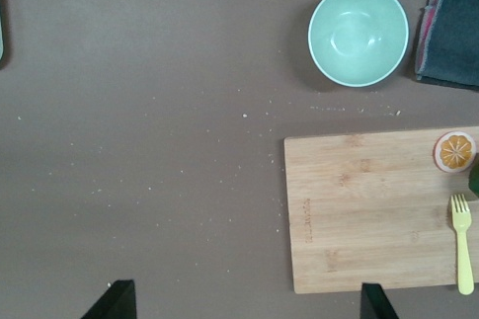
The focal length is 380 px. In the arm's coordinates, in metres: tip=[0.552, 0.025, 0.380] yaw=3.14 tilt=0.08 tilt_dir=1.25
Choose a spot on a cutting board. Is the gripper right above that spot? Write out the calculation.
Cutting board: pixel (394, 211)
Going straight down, the gripper lands at: (273, 143)
Error right in the image ~ 0.172 m
Error up in the image ~ -0.098 m
Image right, in the arm's axes = (cos(yaw), sin(yaw)) = (cos(3.14), sin(3.14)) = (-1.000, 0.002)
Image up, in the arm's axes = (-sin(yaw), cos(yaw)) = (-0.002, -1.000)
Move = error right * image right + error up * image up = 0.172 * (-1.000, 0.002) + (-0.098) * (-0.002, -1.000) = (-0.172, 0.098) m
Goal = tip + move = (0.552, 0.025) + (-0.172, 0.098) = (0.380, 0.123) m
Distance to move = sqrt((-0.172)**2 + 0.098**2) = 0.198 m
Lined up (within 0.02 m)? 0.198 >= 0.02, so no
